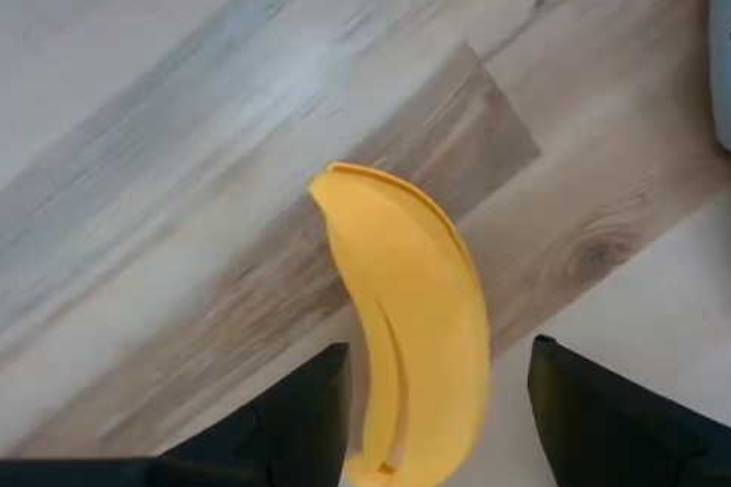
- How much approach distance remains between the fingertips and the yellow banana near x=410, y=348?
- 1.4 cm
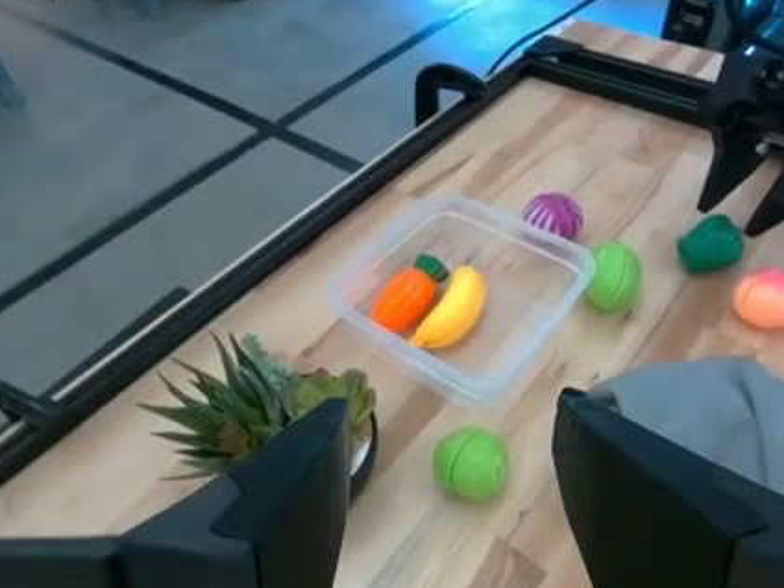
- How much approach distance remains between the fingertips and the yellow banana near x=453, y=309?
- 37.7 cm
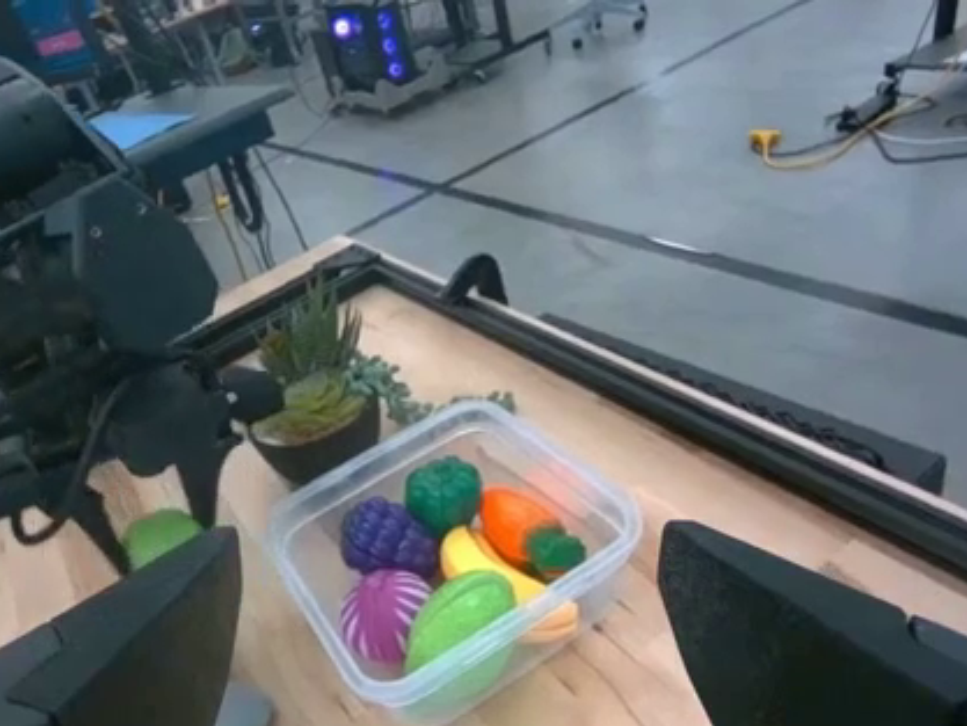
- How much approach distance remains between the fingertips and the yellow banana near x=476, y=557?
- 27.7 cm
